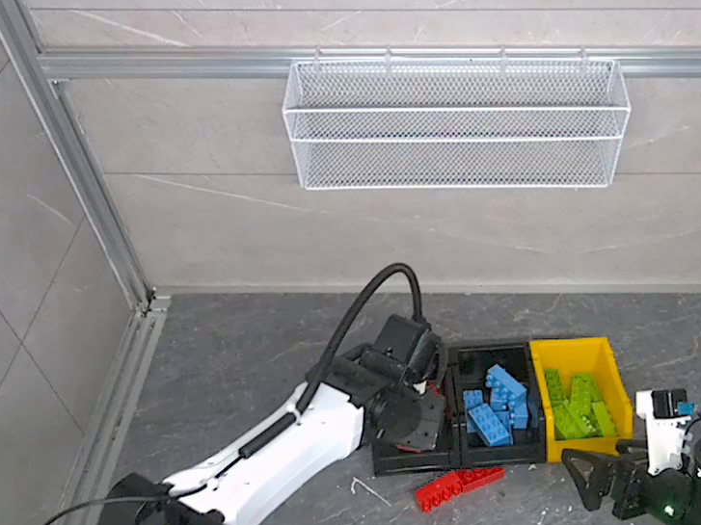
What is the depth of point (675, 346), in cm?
116.0
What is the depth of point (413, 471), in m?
0.986
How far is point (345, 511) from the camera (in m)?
0.967
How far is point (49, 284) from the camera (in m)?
1.006
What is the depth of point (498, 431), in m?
0.999
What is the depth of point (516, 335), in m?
1.172
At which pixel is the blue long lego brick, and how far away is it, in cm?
(498, 435), 99.7 cm
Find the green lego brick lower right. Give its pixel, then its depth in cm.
(603, 422), 101.9 cm
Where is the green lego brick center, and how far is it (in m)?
(573, 420), 1.034 m
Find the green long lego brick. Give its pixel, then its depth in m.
(581, 389), 1.051 m
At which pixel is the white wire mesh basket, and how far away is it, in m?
(348, 132), 0.903 m
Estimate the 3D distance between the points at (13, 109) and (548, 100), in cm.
71.6
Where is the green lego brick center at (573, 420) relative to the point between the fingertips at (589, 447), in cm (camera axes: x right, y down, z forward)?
1.3, -1.5, 17.8
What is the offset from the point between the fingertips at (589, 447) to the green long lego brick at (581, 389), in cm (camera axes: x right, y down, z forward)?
2.9, -6.0, 19.6
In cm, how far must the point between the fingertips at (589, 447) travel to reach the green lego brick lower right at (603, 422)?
17.3
